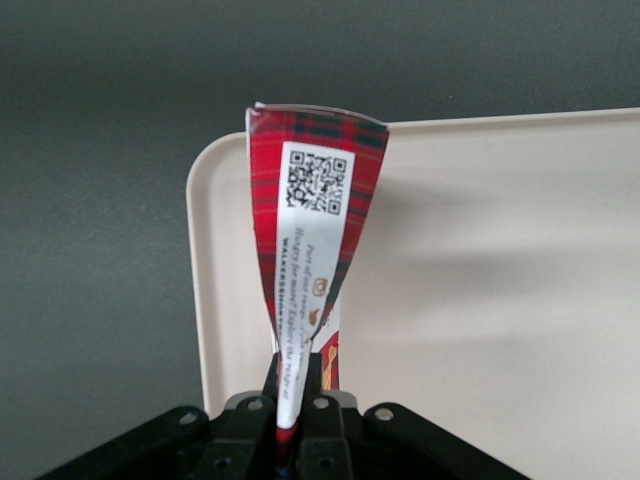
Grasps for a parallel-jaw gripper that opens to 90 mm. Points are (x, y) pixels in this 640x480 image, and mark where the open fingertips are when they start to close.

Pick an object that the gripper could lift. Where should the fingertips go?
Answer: [[175, 266], [226, 272]]

